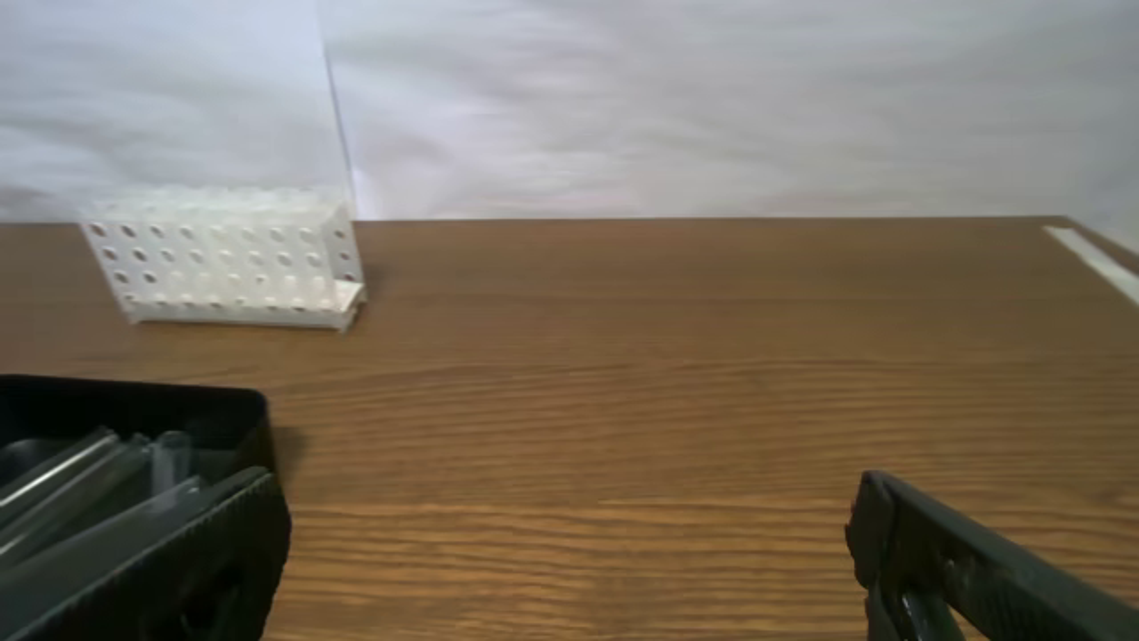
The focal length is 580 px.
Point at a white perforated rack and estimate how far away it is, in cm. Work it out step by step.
Location: (210, 255)
Edge pixels: (94, 250), (359, 261)
Span in the image = sqrt((359 - 94)**2 + (261 - 250)**2) = 265 px
True span ~ 19.1 cm
Distance = focal length * true span / span in the image = 580 * 19.1 / 265 = 41.8 cm
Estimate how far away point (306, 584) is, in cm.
27.0
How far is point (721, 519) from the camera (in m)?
0.30
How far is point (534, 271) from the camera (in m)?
0.53
